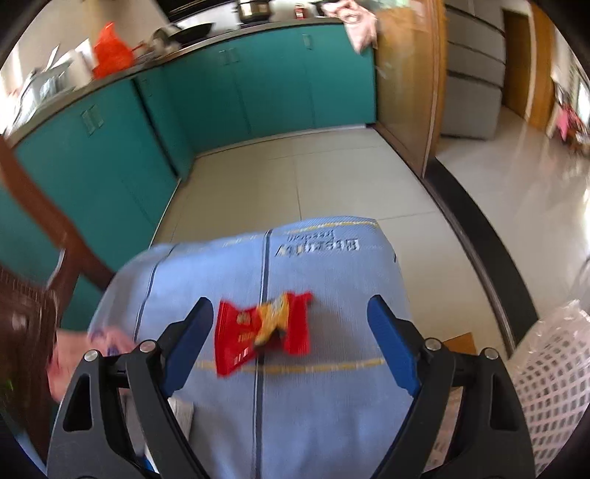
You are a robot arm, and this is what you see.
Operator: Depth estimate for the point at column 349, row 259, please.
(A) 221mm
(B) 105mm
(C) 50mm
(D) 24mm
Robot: A
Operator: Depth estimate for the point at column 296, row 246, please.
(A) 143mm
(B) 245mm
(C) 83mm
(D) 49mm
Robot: B
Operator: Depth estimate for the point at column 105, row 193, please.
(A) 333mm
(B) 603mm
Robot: B
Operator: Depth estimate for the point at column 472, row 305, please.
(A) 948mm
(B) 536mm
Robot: B
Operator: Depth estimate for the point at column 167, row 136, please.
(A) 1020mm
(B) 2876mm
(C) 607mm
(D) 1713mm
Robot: A
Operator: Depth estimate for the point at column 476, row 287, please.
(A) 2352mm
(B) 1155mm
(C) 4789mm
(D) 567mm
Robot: D
